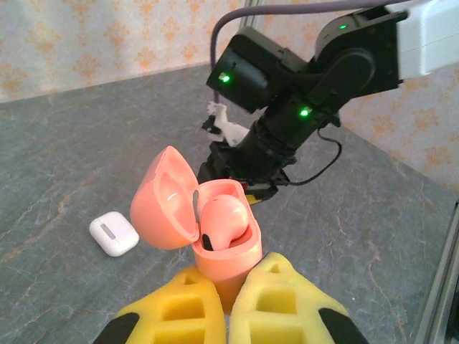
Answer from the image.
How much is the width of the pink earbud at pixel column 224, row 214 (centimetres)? 1.4
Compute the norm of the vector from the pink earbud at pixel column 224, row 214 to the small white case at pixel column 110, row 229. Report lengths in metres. 0.303
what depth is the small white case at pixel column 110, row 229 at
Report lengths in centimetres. 34.5
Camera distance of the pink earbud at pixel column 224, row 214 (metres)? 0.083
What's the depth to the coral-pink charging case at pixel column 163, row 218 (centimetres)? 7.2
